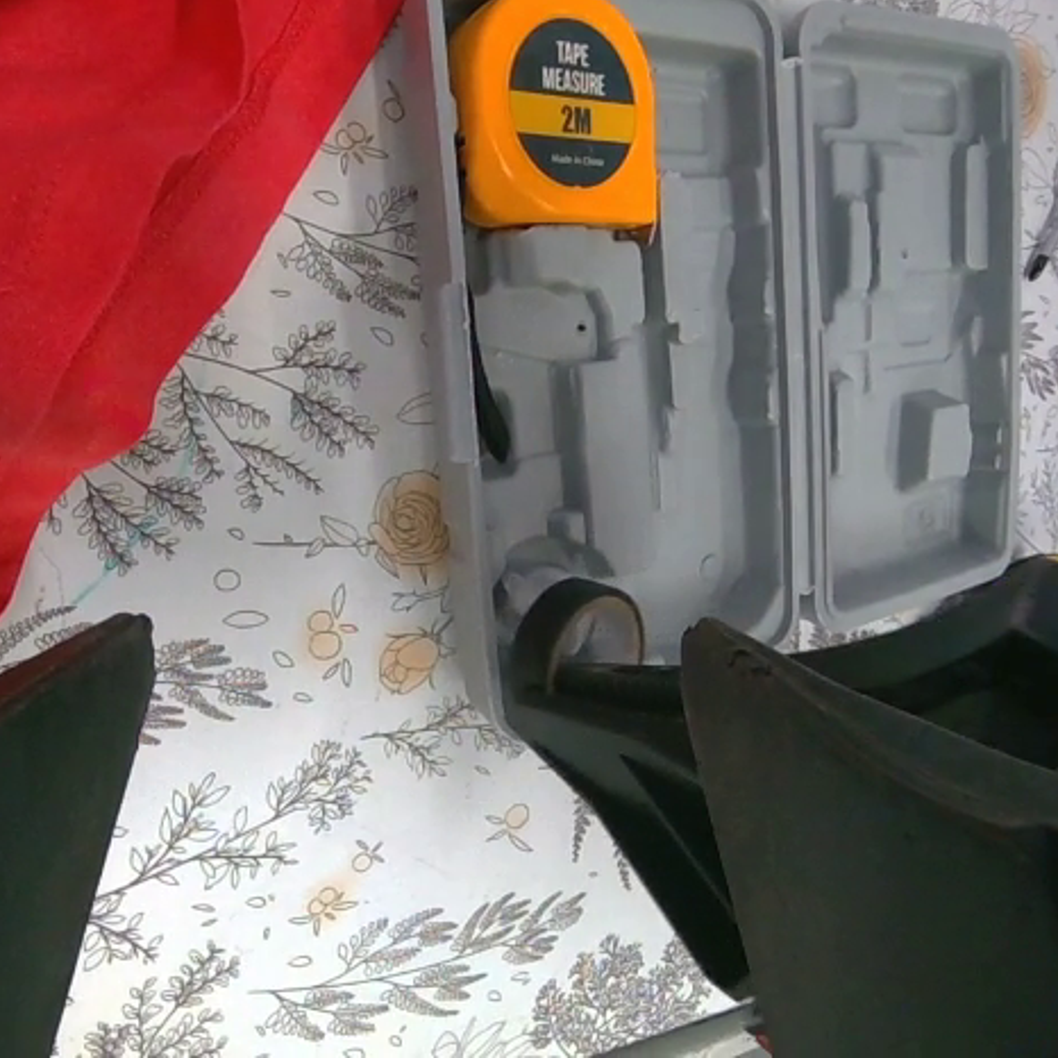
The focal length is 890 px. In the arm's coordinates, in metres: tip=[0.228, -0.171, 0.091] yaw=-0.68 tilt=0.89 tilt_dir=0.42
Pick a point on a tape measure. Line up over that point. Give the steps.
Tape measure: at (548, 60)
Where the gripper would land: (254, 568)
Gap right in the image: about 0.067 m
Gap up in the image: about 0.125 m
Image right, in the arm's axes = (cos(yaw), sin(yaw)) = (cos(-0.68), sin(-0.68)) = (0.778, -0.629)
Image up, in the arm's axes = (-sin(yaw), cos(yaw)) = (0.629, 0.778)
Move = gap right * image right + gap up * image up = 0.067 * (0.778, -0.629) + 0.125 * (0.629, 0.778) = (0.131, 0.055) m
Target = tip + move = (0.228, -0.171) + (0.131, 0.055) = (0.359, -0.116) m
Distance to move = sqrt(0.131^2 + 0.055^2) = 0.142 m
Lined up before the move (within 0.02 m)? 0.142 >= 0.02, so no
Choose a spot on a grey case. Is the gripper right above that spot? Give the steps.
Grey case: at (759, 400)
Where the gripper would land: (254, 568)
Gap right in the image: about 0.162 m
Gap up in the image: about 0.043 m
Image right, in the arm's axes = (cos(yaw), sin(yaw)) = (cos(-0.68), sin(-0.68)) = (0.778, -0.629)
Image up, in the arm's axes = (-sin(yaw), cos(yaw)) = (0.629, 0.778)
Move = gap right * image right + gap up * image up = 0.162 * (0.778, -0.629) + 0.043 * (0.629, 0.778) = (0.153, -0.068) m
Target = tip + move = (0.228, -0.171) + (0.153, -0.068) = (0.381, -0.239) m
Distance to move = sqrt(0.153^2 + (-0.068)^2) = 0.167 m
Lined up (within 0.02 m)? 0.167 >= 0.02, so no
